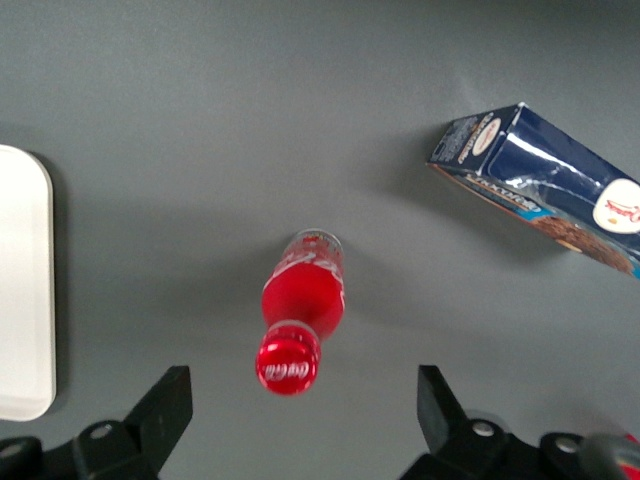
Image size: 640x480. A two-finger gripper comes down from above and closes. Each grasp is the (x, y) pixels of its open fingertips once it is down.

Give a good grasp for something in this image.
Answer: [[243, 326], [342, 346]]

